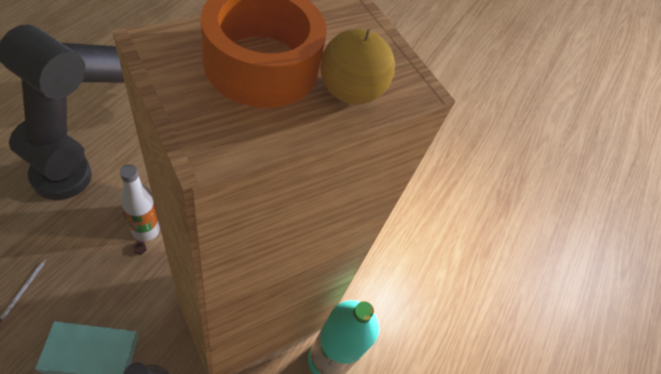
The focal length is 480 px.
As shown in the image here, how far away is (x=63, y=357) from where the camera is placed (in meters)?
0.868

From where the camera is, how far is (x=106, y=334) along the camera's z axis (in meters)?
0.902

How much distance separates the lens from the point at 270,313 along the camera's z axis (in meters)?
0.726

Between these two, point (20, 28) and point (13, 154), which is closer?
point (20, 28)

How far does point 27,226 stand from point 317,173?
881 mm

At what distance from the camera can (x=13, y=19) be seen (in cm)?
133.6

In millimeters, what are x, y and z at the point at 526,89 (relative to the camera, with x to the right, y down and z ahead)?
(648, -321, 1575)

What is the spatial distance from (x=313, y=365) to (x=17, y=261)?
64.5 cm

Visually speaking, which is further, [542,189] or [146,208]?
[542,189]

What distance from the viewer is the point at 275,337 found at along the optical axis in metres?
0.877

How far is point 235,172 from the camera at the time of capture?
14.47 inches

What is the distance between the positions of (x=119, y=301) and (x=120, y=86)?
0.599 metres

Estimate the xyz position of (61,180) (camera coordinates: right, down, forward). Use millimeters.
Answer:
(-594, -15, 1054)

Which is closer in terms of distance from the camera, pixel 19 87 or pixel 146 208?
pixel 146 208

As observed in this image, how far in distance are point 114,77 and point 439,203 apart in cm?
82.4

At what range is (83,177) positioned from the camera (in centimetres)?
107.4

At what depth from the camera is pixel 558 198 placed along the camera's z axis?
1.342 m
